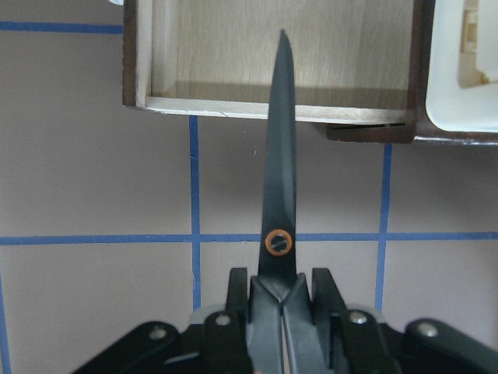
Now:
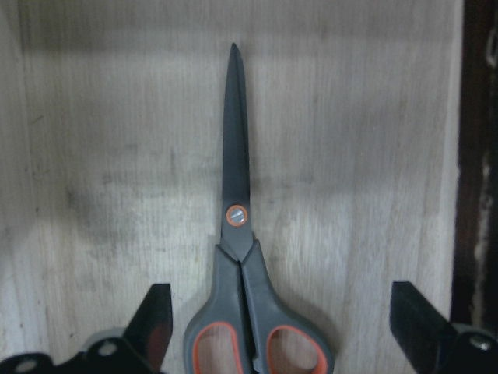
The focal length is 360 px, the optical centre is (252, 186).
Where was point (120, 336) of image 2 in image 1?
on the gripper
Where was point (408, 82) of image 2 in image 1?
out of view
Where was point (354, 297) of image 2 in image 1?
out of view
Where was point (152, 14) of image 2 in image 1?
out of view
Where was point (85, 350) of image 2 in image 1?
on the gripper
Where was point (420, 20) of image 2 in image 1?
out of view
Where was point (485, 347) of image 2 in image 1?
on the gripper
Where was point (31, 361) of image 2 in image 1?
on the gripper
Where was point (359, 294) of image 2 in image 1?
out of view
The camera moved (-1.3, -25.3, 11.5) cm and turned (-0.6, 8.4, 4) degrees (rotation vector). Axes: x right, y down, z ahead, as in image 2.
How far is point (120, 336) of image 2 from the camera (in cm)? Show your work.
Same point in image 1: it moves with the camera, so can't triangulate
Depth by eye: about 11.3 cm
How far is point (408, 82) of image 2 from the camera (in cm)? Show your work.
Same point in image 1: out of view, so can't triangulate
Depth by eye: about 19.1 cm
